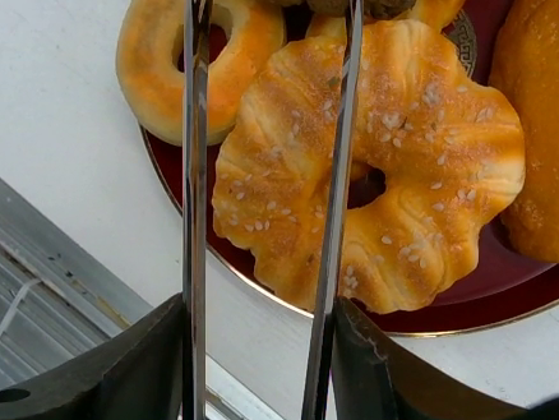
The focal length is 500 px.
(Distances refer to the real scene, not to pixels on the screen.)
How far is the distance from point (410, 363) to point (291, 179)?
145 mm

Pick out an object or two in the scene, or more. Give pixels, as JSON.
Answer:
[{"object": "twisted ring", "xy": [409, 183]}, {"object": "ring donut", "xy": [160, 49]}]

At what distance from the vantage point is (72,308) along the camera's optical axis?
34.9cm

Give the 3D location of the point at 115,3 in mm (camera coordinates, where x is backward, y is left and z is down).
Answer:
(-311, 99, -124)

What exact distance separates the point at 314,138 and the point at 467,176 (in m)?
0.067

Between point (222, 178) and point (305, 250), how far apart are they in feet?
0.173

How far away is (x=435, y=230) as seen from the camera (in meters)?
0.219

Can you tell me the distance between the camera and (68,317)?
34.8 centimetres

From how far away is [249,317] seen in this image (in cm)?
31.1

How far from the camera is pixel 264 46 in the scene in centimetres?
25.8

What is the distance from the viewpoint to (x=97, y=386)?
0.079 meters

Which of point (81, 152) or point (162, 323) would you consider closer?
point (162, 323)

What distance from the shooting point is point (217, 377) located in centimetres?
32.8

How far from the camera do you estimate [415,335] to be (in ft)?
0.868

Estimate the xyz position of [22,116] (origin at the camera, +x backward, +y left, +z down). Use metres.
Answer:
(-0.330, 0.167, -0.060)

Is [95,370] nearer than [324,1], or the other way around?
[95,370]

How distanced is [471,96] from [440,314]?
12.4 cm
